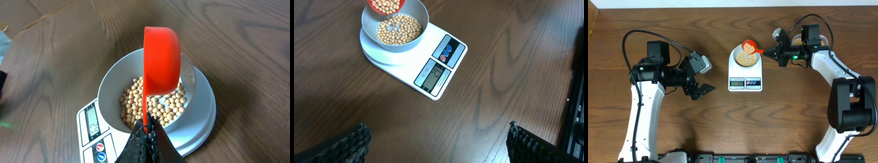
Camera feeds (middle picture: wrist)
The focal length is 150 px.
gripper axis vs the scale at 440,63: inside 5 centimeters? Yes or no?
Yes

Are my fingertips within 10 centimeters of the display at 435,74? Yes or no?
No

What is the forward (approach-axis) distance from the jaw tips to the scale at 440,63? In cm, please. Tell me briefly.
Roughly 23.5 centimeters.

